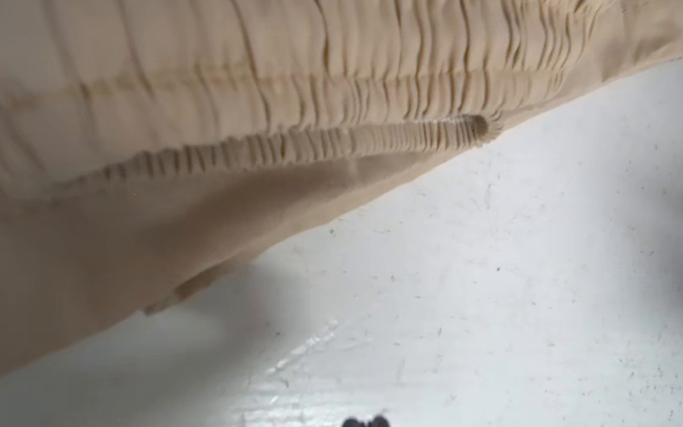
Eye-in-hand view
measured depth of the gathered waistband seen at x=284, y=50 (cm) ... 8
deeper object, the point at x=52, y=406 vs the point at x=472, y=137 ... point at x=472, y=137
spatial distance the point at x=580, y=201 to the gathered waistband seen at x=284, y=50 (cm) ... 16
depth of the point at x=570, y=273 (cm) ... 18
distance camera to the point at x=458, y=20 (cm) ... 10
the point at x=59, y=413 depth estimate (cm) ... 10
depth at the point at x=580, y=201 (cm) ... 18
